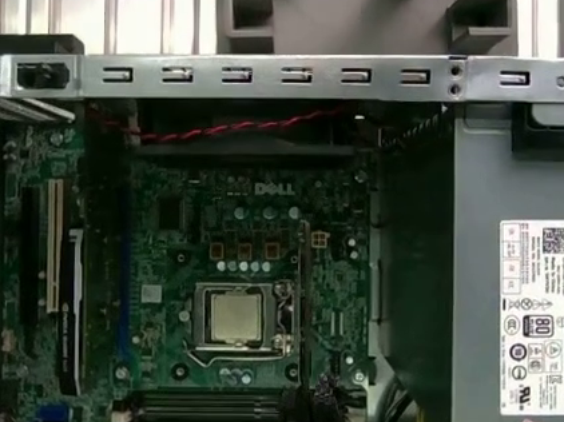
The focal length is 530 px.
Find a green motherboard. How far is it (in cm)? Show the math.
Position in the image: (158, 283)
Edges: (3, 308), (367, 319)
Size in the image = √((367 - 3)² + (319 - 308)²) = 364 px
Actual size ≈ 24.1 cm
Depth = focal length × actual size / size in the image = 530 × 24.1 / 364 = 35.1 cm
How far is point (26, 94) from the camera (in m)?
0.195
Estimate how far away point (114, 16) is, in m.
0.365
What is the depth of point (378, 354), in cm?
35.9
